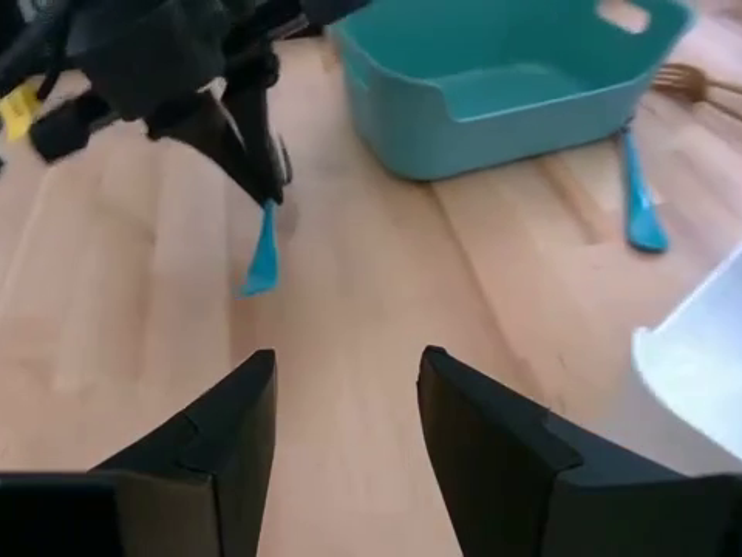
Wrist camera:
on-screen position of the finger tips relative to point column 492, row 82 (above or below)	Below.
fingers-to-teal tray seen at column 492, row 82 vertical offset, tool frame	Up 6.5 cm.
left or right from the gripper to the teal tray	Right.
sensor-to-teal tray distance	41.0 cm.
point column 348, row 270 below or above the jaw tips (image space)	Above.
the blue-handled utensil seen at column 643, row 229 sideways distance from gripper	Right 18.4 cm.
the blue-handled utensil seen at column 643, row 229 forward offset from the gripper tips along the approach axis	18.4 cm.
